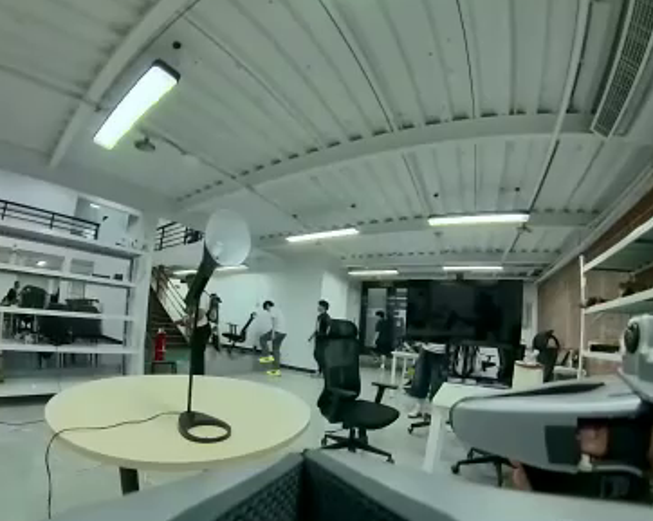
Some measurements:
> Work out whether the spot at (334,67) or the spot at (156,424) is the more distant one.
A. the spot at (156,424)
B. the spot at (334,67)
B
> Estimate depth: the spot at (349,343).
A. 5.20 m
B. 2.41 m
B
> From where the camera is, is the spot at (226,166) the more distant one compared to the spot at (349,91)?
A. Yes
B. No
A
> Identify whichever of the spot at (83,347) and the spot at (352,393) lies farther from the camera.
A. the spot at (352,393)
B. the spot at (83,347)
B
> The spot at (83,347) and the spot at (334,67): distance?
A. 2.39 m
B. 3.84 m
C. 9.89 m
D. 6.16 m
B
